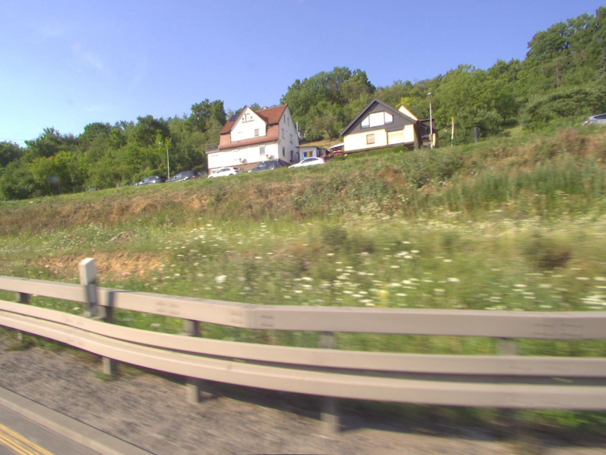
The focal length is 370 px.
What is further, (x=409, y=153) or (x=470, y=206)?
(x=409, y=153)

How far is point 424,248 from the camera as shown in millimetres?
8099

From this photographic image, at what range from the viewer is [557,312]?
518cm

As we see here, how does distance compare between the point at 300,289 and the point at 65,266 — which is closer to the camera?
the point at 300,289

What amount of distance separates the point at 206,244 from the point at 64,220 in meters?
32.8

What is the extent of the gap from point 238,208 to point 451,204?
561 inches

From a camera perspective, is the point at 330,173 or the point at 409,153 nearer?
the point at 330,173

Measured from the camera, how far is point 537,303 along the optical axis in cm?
560

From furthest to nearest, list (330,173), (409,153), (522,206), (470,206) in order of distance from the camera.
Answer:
(409,153)
(330,173)
(470,206)
(522,206)

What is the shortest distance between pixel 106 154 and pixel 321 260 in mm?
76386

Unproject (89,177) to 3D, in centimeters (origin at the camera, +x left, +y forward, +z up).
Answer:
(4145, 7034, 938)

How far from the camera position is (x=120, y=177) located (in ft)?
228

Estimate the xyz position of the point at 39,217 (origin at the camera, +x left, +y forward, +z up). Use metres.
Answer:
(27.17, 37.04, 0.96)

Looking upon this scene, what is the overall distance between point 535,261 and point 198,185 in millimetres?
32248

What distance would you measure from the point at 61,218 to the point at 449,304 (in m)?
39.7

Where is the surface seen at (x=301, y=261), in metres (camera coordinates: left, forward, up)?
(0.04, 8.35, -0.74)

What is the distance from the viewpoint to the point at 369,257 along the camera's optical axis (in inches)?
329

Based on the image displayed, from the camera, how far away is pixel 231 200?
1164 inches

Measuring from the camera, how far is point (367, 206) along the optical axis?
21052 millimetres

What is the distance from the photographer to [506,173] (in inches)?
714

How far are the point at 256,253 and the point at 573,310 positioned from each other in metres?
6.85

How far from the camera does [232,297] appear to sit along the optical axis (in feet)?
20.6

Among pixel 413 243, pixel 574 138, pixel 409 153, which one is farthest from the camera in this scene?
pixel 409 153
